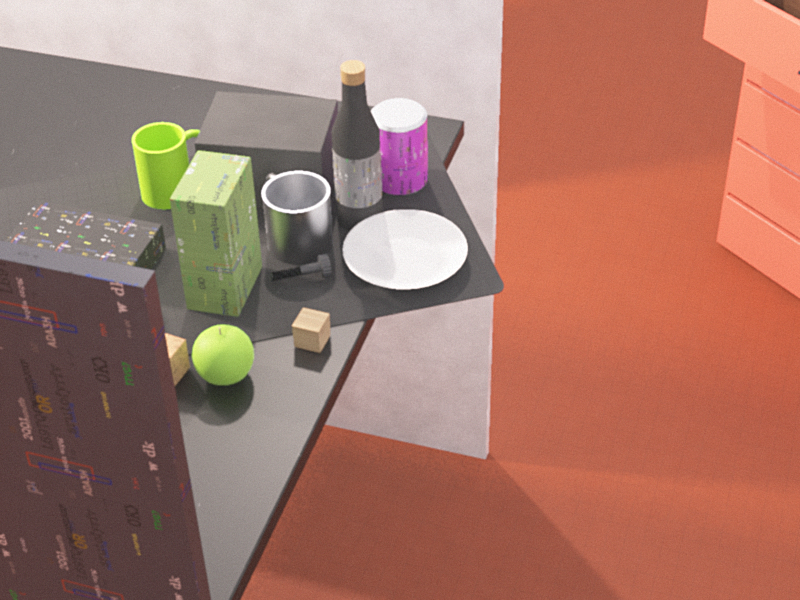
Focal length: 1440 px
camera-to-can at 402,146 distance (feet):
6.1
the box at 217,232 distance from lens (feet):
5.4
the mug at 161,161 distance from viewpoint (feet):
6.1
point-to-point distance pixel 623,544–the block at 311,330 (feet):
3.6
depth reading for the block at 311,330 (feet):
5.5
